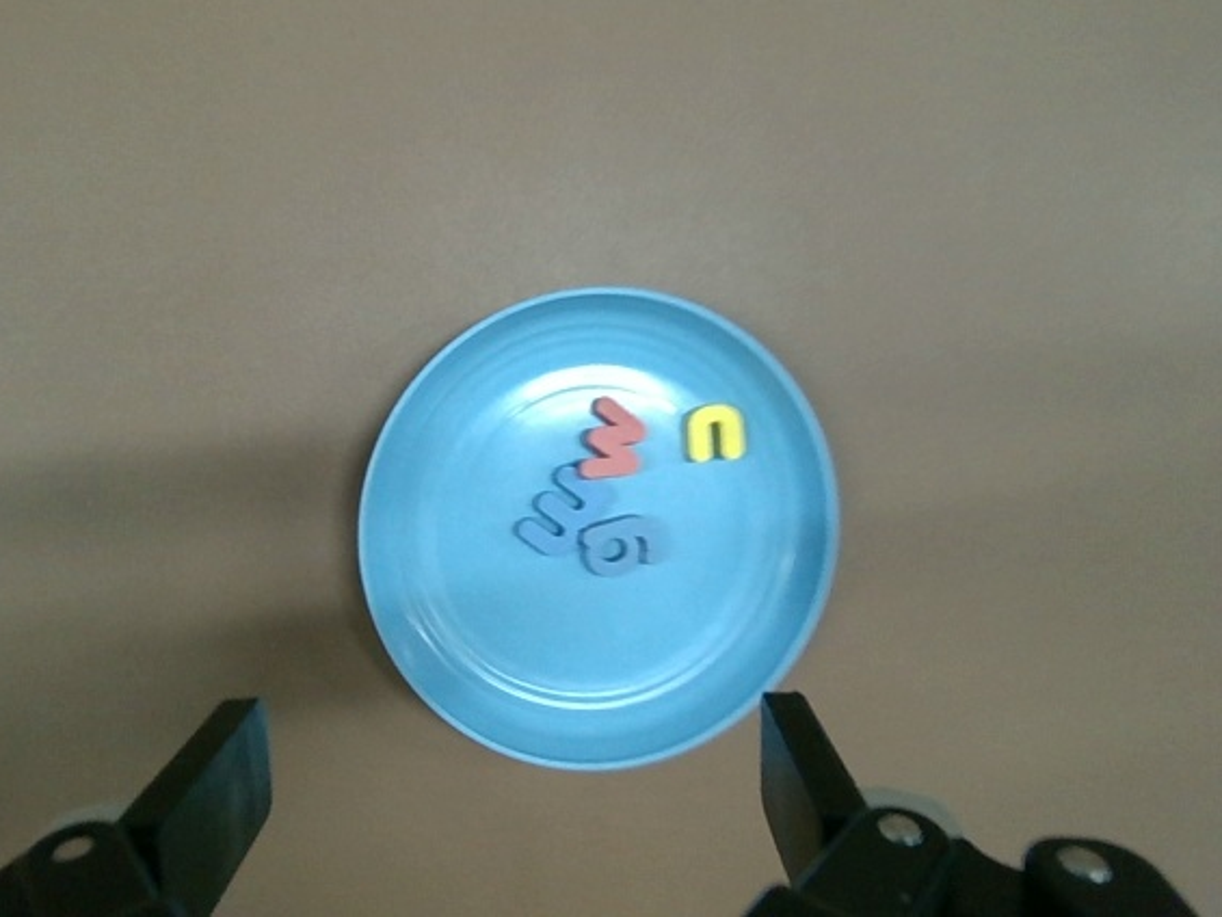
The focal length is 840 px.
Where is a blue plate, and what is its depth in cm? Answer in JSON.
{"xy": [593, 597], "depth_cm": 35.9}
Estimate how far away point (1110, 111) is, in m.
0.393
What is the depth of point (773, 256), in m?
0.370
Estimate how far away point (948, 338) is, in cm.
38.5
